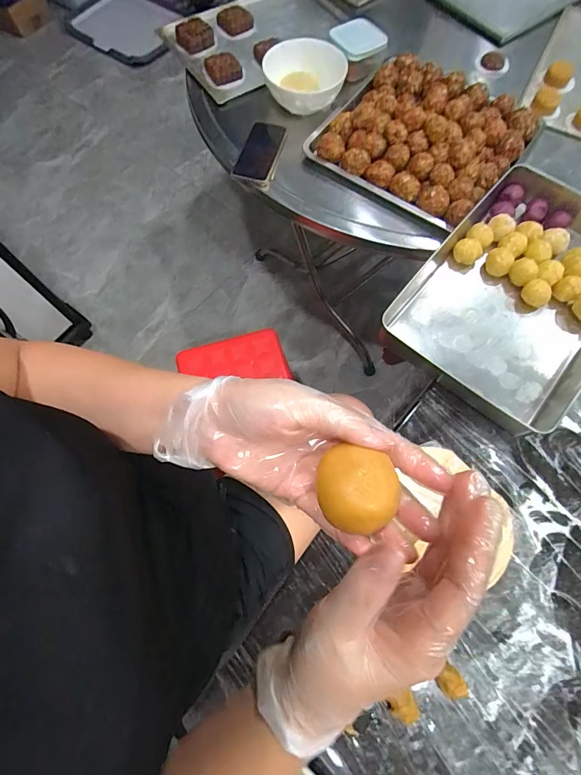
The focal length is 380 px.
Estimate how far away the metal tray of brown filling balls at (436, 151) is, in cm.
76.7
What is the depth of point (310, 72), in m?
0.782
